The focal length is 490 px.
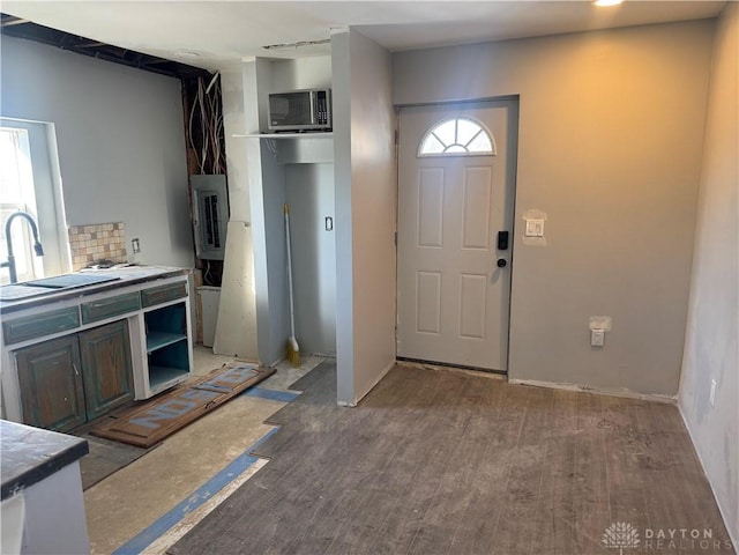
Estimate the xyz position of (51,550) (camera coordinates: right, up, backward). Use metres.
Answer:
(-0.74, -0.64, -1.14)

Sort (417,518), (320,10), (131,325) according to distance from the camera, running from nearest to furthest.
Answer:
(417,518) < (320,10) < (131,325)

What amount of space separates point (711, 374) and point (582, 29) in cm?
223

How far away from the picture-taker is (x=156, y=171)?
436cm

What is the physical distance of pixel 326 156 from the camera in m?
3.98

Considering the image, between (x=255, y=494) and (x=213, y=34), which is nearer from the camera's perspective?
(x=255, y=494)

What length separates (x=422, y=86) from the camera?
3.69 meters

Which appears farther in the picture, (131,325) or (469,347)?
(469,347)

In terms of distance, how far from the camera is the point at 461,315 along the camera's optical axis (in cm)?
397

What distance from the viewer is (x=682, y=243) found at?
10.6 ft

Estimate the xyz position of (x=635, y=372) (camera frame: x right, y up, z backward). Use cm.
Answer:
(187, -67, -345)

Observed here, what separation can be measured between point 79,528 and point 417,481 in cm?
171

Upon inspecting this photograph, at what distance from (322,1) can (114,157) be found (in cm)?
229

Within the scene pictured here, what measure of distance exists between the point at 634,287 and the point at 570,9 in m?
1.81

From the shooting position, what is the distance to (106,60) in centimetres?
380

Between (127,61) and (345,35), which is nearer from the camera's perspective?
(345,35)

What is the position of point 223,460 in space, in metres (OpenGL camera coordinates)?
(-0.82, -1.03, -2.77)

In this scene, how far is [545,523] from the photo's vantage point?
2.22 meters

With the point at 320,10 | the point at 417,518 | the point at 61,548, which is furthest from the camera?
the point at 320,10

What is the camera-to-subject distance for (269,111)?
153 inches

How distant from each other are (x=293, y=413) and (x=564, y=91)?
284 cm

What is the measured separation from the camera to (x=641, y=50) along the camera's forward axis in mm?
3123

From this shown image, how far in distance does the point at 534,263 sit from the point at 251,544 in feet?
8.43
